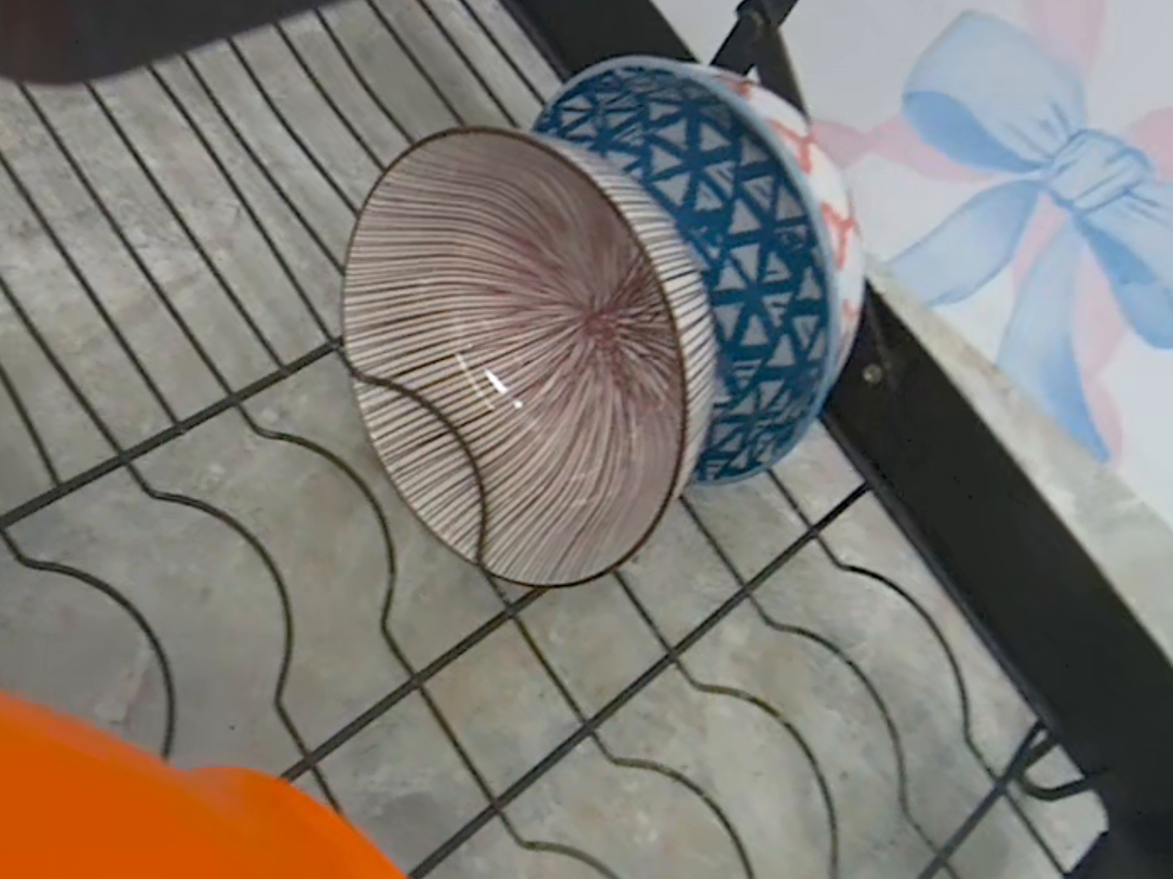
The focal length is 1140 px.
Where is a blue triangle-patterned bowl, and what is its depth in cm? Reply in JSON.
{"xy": [763, 251], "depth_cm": 29.1}
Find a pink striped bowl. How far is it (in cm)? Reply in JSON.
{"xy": [518, 355], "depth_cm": 34.0}
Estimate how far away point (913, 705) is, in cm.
36.1
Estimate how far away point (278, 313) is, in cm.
35.7
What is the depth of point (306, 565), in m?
0.33
